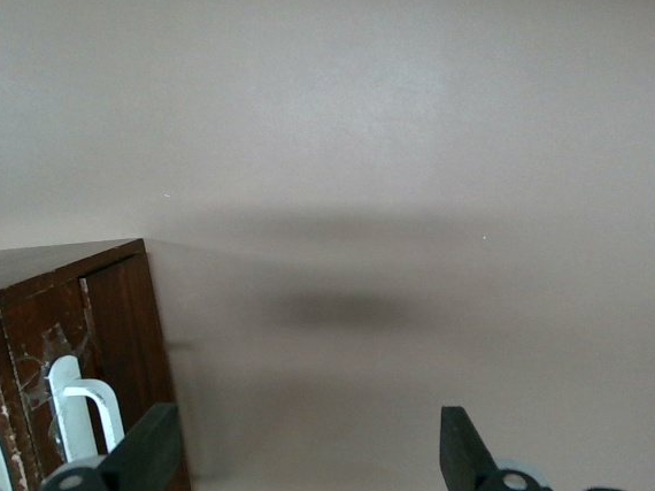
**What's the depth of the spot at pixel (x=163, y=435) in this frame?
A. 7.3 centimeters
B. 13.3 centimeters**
B.

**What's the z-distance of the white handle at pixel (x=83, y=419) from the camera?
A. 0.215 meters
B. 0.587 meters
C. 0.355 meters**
C.

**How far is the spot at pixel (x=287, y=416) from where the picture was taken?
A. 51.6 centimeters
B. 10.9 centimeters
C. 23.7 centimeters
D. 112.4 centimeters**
A.

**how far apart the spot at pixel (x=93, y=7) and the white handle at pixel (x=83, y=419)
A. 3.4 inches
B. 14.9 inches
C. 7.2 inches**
B.

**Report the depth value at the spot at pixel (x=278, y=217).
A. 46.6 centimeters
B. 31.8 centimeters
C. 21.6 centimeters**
A.

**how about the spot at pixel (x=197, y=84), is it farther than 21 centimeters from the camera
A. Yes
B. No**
A.

